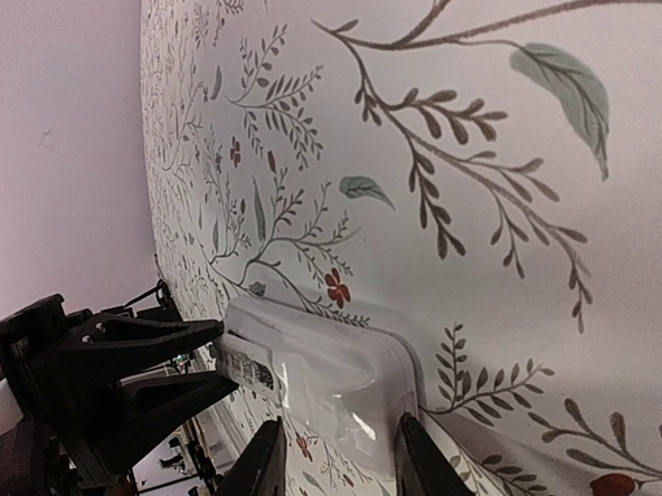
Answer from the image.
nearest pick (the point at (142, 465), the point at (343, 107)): The point at (343, 107).
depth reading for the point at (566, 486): 0.062 m.
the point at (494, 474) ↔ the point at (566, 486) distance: 0.022 m.
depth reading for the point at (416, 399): 0.103 m.
